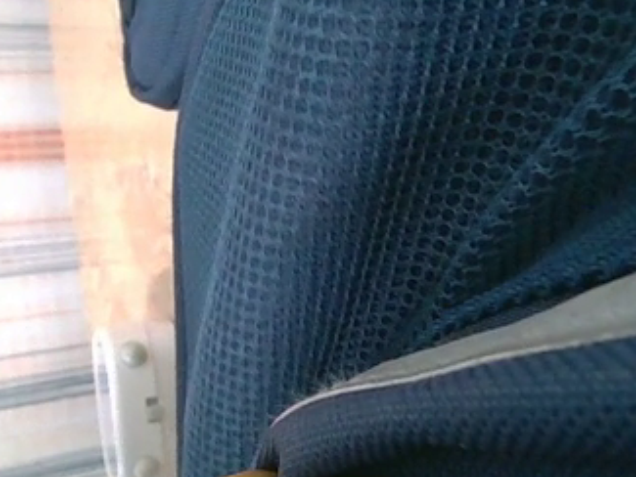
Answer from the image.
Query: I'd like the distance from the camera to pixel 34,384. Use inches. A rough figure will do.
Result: I'd say 26 inches.
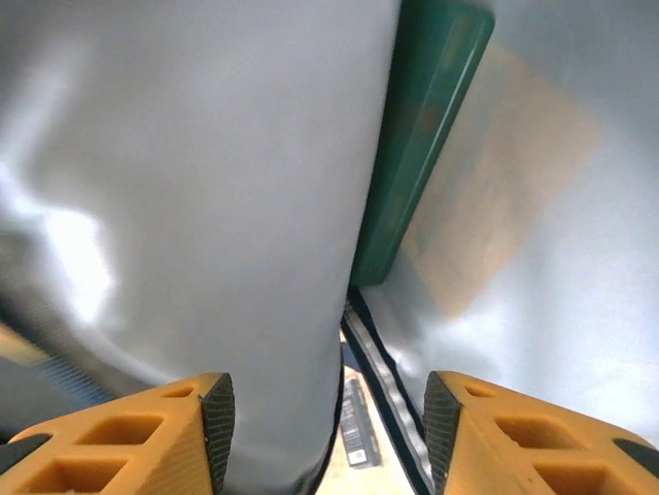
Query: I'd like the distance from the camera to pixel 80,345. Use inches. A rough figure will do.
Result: I'd say 5 inches.
